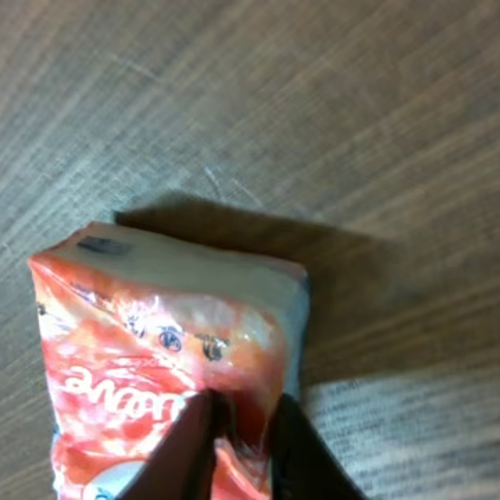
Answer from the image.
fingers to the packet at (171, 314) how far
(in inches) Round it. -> 1 inch
